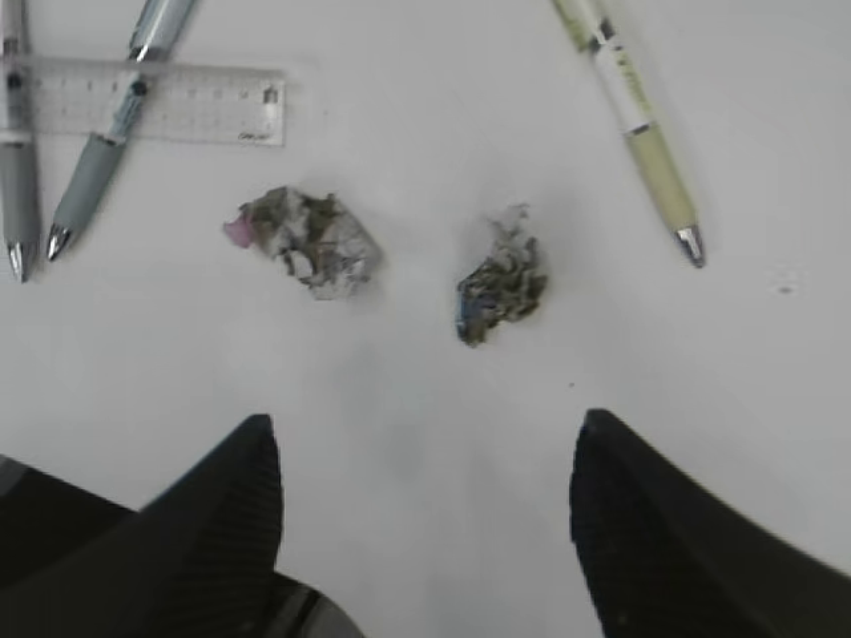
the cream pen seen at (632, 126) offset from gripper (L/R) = Right by 3.0in.
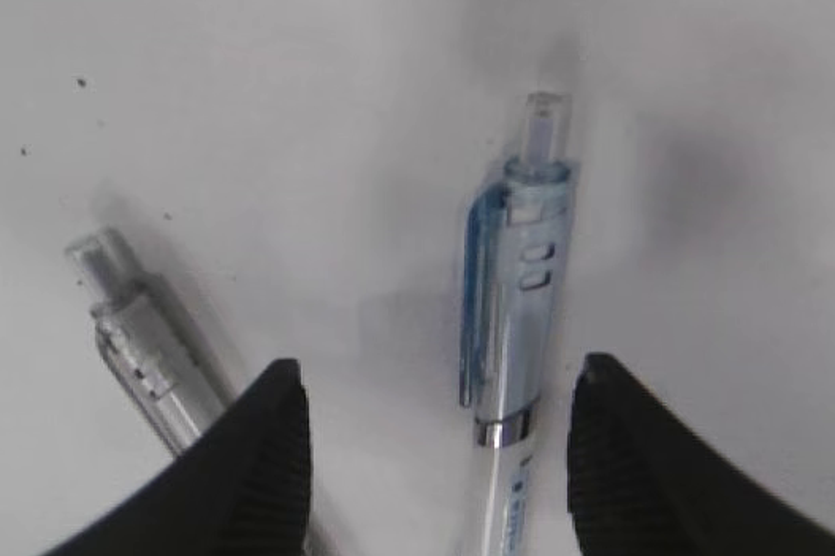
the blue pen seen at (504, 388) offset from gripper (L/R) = Right by 0.5in.
